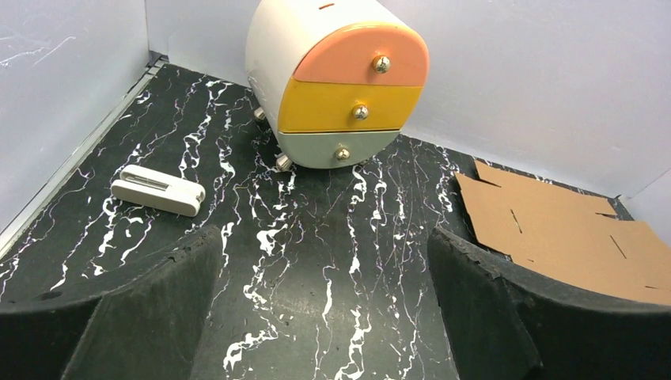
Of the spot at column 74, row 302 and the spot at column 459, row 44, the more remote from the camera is the spot at column 459, row 44.
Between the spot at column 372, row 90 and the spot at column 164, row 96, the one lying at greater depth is the spot at column 164, row 96.
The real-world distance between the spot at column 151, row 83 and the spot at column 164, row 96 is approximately four centimetres.
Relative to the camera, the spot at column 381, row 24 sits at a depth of forty centimetres.
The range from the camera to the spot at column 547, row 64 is sixty-five centimetres.
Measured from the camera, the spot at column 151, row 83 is fifty-nine centimetres away.
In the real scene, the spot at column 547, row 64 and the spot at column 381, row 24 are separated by forty-three centimetres, point to point.
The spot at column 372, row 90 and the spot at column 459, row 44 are twenty-eight centimetres apart.
